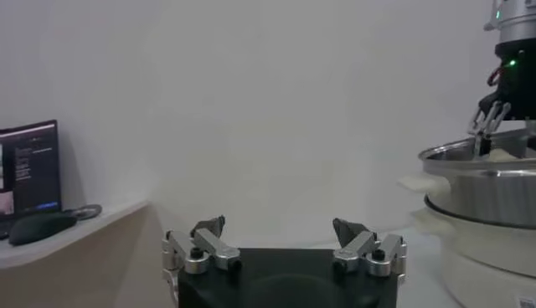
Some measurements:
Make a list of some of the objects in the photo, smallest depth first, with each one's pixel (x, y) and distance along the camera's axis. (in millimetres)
- white electric steamer pot: [482, 212], 317 mm
- black computer mouse: [41, 226], 472 mm
- black laptop: [30, 182], 716 mm

